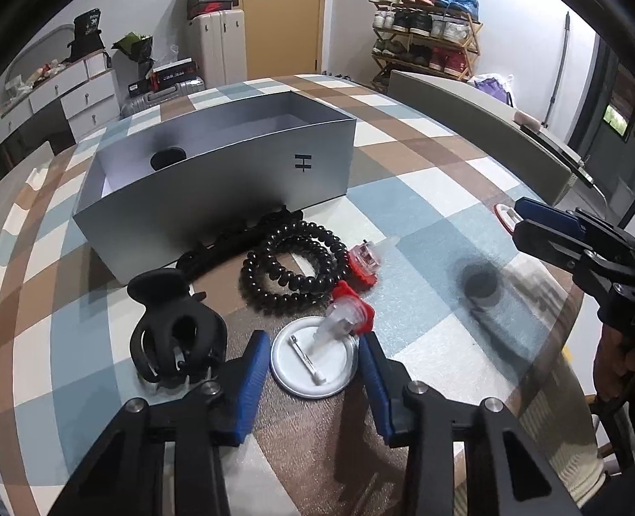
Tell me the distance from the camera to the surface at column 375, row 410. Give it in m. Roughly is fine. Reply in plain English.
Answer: The depth is 0.08 meters.
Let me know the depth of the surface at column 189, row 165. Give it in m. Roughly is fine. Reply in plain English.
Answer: About 0.12 meters from the camera.
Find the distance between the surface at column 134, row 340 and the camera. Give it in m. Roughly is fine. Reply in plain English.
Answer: 0.09 meters, roughly.
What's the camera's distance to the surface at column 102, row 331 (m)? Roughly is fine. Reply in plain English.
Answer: The camera is 0.12 meters from the surface at column 102, row 331.
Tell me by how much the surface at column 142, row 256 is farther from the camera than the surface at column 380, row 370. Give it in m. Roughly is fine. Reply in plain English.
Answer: Estimated 0.05 meters.
